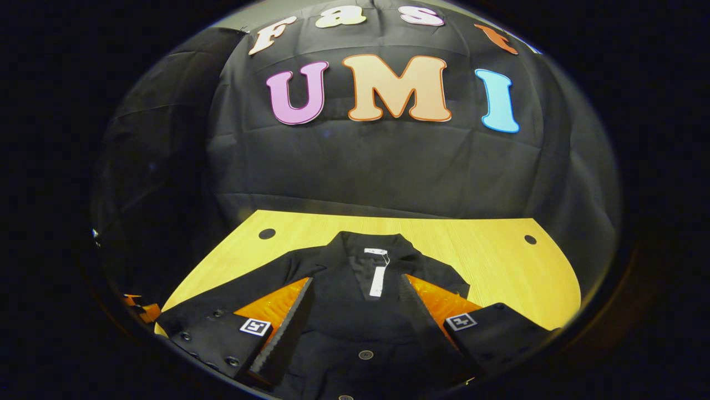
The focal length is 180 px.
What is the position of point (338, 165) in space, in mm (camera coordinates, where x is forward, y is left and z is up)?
(677, 50, 227)

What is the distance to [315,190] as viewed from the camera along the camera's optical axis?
0.754 metres

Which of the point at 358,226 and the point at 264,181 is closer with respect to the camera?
the point at 358,226

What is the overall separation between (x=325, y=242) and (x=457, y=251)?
1.143 feet

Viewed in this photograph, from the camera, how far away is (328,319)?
256 millimetres

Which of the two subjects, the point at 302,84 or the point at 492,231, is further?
the point at 302,84

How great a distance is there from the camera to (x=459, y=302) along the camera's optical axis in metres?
0.090

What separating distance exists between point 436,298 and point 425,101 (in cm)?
64.7

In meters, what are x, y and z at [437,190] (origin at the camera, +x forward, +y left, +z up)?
(0.615, -0.315, 0.111)

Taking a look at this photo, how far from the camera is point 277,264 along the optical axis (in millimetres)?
378

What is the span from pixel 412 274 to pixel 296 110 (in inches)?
28.69

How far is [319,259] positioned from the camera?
398 mm

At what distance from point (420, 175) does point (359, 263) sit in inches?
16.79

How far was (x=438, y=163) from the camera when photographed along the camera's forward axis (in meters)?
0.567

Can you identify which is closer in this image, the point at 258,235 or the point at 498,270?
the point at 498,270

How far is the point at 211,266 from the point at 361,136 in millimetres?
665

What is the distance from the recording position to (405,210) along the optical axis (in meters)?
0.695

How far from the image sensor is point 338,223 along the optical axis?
56.4 centimetres

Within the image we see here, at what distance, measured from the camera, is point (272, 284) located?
12.55 inches

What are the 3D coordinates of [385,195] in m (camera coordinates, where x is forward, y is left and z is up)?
(0.689, -0.129, 0.094)

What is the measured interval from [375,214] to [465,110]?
1.906 feet

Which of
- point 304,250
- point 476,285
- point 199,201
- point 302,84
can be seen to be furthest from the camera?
point 199,201

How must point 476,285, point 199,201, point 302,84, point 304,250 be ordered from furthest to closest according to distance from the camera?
point 199,201 > point 302,84 > point 304,250 > point 476,285
